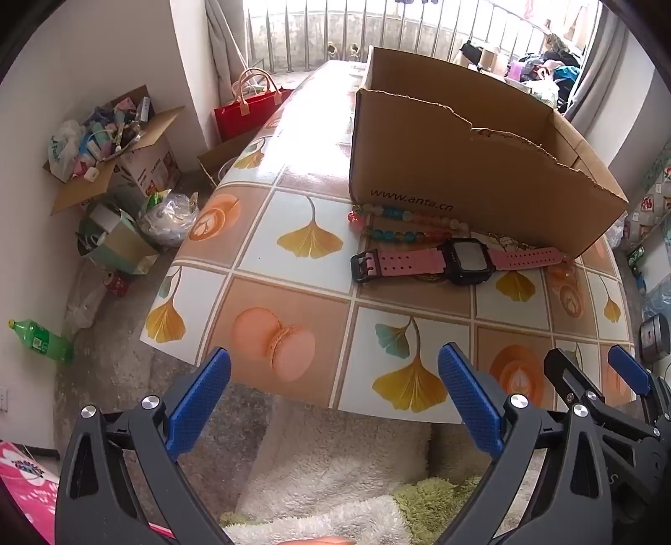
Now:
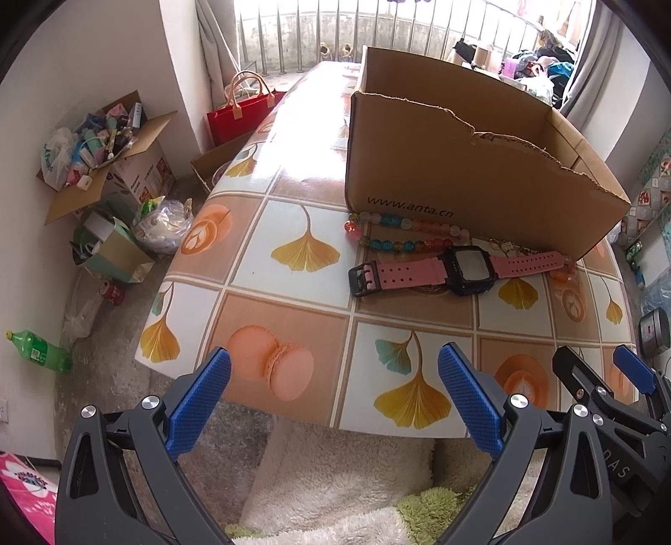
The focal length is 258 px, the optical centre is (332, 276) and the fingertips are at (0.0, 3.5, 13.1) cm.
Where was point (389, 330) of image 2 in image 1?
[389, 315]
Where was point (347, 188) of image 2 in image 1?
[351, 180]
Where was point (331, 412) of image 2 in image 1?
[331, 392]
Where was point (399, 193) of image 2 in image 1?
[401, 186]
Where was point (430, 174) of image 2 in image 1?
[431, 168]
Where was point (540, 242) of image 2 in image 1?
[539, 239]
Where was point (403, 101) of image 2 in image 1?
[405, 98]
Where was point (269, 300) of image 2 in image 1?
[273, 284]
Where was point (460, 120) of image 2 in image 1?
[458, 117]
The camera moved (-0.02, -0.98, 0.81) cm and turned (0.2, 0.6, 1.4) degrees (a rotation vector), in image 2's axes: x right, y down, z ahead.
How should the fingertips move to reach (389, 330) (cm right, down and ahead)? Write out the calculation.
In image 1: (389, 315)
Lens distortion: small
With the camera's turn undone = (389, 315) rotated by (-0.2, -0.6, -1.4) degrees = (387, 314)
Shift in y = 314 - 330 = -16 px
Pixels from centre = 314 - 276 = 38 px
Depth = (focal length × move down - pixels from centre × move ahead) / shift = (258 × (-0.98) - 38 × 0.81) / (-16) = (-252.84 - 30.78) / (-16) = -283.62 / (-16) = 17.7 cm
Right of the camera ≈ 4.1 cm
Down from the camera ≈ 3.8 cm
Offset = (right, down, depth) - fingertips = (4.1, 3.8, 17.7) - (0.0, 3.5, 13.1) = (4.1, 0.3, 4.6) cm
Between the fingers? no
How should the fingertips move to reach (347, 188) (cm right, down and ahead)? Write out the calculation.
In image 1: (351, 180)
Lens distortion: small
With the camera's turn undone = (351, 180) rotated by (-0.2, -0.6, -1.4) degrees = (346, 181)
Shift in y = 181 - 188 = -7 px, too small to triangulate
Estimated depth ≈ 20.5 cm
Right of the camera ≈ 1.3 cm
Down from the camera ≈ -7.4 cm
Offset = (right, down, depth) - fingertips = (1.3, -7.4, 20.5) - (0.0, 3.5, 13.1) = (1.3, -10.9, 7.4) cm
Between the fingers? no
